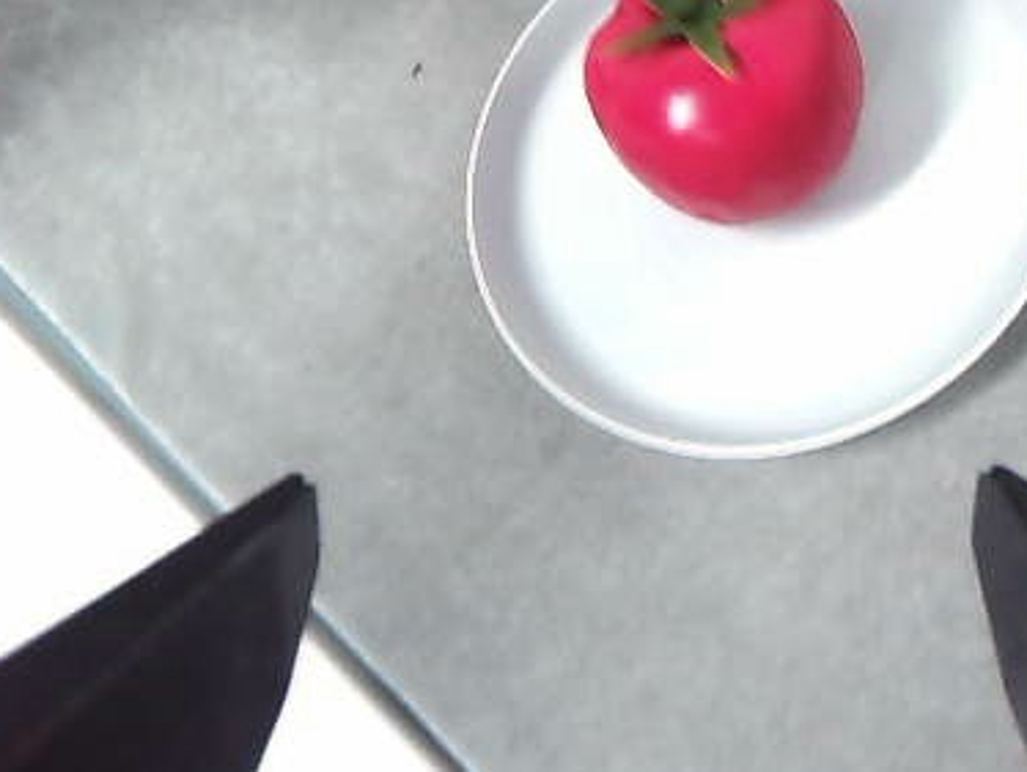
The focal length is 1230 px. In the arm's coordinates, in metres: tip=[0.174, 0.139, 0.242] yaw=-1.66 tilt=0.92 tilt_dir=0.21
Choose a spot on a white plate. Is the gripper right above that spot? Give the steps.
White plate: pixel (783, 333)
Going straight down, the gripper lands at: (963, 734)
Gap right in the image ≈ -0.038 m
Gap up in the image ≈ 0.107 m
Image right, in the arm's axes = (cos(yaw), sin(yaw)) = (cos(-1.66), sin(-1.66)) = (-0.089, -0.996)
Image up, in the arm's axes = (-sin(yaw), cos(yaw)) = (0.996, -0.089)
Move = gap right · image right + gap up · image up = -0.038 · (-0.089, -0.996) + 0.107 · (0.996, -0.089) = (0.110, 0.028) m
Target = tip + move = (0.174, 0.139) + (0.110, 0.028) = (0.284, 0.167) m
Length of the move = √(0.110² + 0.028²) = 0.114 m
Lined up (within 0.02 m)? 0.114 ≥ 0.02, so no
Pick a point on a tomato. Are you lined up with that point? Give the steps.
Tomato: pixel (723, 64)
Going straight down, the gripper lands at: (963, 734)
Gap right in the image ≈ -0.034 m
Gap up in the image ≈ 0.158 m
Image right, in the arm's axes = (cos(yaw), sin(yaw)) = (cos(-1.66), sin(-1.66)) = (-0.089, -0.996)
Image up, in the arm's axes = (-sin(yaw), cos(yaw)) = (0.996, -0.089)
Move = gap right · image right + gap up · image up = -0.034 · (-0.089, -0.996) + 0.158 · (0.996, -0.089) = (0.160, 0.020) m
Target = tip + move = (0.174, 0.139) + (0.160, 0.020) = (0.334, 0.159) m
Length of the move = √(0.160² + 0.020²) = 0.161 m
Lined up (within 0.02 m)? 0.161 ≥ 0.02, so no
